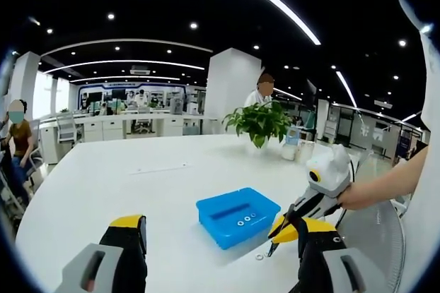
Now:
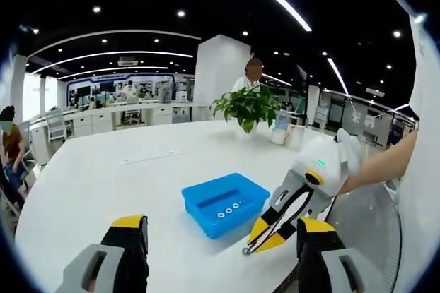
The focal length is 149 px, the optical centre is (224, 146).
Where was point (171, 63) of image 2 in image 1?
[183, 74]
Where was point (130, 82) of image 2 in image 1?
[142, 91]
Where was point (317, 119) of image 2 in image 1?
[326, 133]
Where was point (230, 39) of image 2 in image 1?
[242, 52]
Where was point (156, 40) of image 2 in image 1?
[169, 51]
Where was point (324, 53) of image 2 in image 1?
[333, 66]
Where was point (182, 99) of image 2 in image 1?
[193, 112]
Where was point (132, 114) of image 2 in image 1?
[143, 123]
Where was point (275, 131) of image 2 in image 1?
[286, 147]
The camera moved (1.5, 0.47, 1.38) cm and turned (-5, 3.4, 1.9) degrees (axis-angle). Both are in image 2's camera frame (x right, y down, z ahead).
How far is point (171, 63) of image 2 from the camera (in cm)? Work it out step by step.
In image 1: (183, 74)
Lens distortion: too large to triangulate
Depth ~ 485.1 cm
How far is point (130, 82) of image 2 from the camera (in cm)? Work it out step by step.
In image 1: (142, 91)
Lens distortion: too large to triangulate
Depth ~ 433.3 cm
